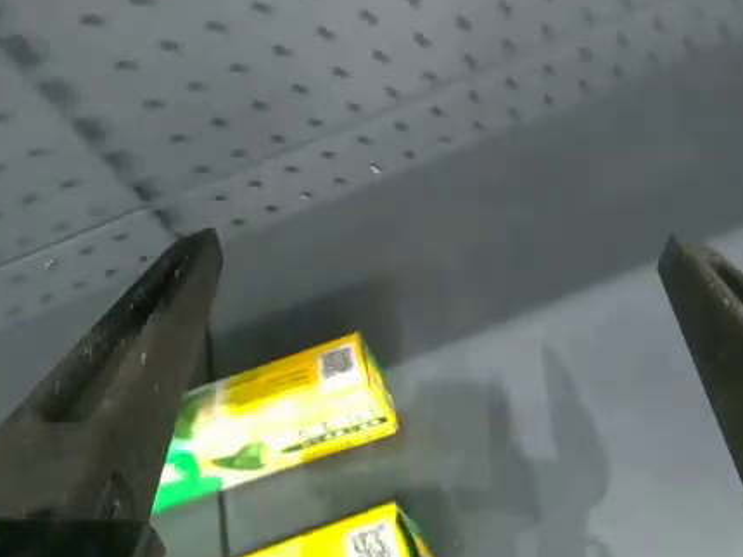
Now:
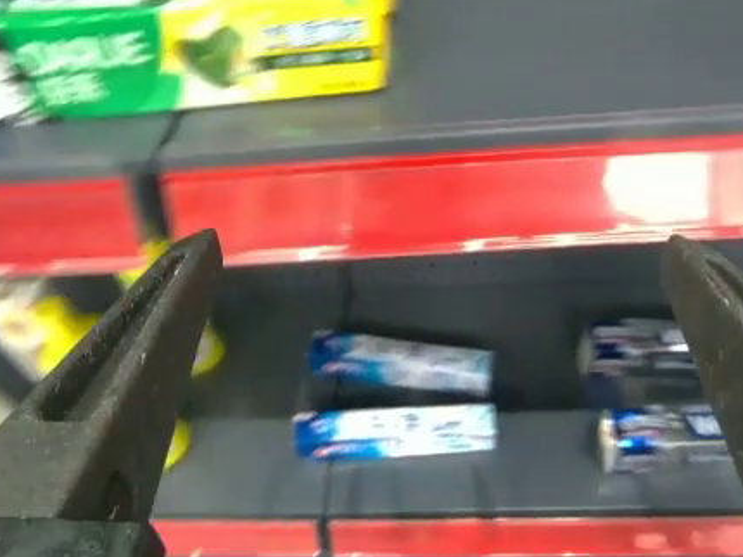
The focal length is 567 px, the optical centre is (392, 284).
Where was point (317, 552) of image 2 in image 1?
out of view
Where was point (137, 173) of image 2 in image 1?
out of view
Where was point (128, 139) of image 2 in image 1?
out of view
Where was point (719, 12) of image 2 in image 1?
hidden
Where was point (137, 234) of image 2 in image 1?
out of view
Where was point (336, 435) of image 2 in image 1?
out of view
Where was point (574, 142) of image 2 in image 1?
out of view
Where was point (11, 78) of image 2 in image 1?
out of view
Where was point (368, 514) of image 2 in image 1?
out of view
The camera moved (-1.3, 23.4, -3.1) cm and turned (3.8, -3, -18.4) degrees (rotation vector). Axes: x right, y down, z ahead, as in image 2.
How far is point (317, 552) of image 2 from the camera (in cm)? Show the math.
Same point in image 1: out of view, so can't triangulate
Depth ≈ 59.4 cm
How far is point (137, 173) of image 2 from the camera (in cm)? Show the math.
Same point in image 1: out of view, so can't triangulate
Depth ≈ 25.7 cm
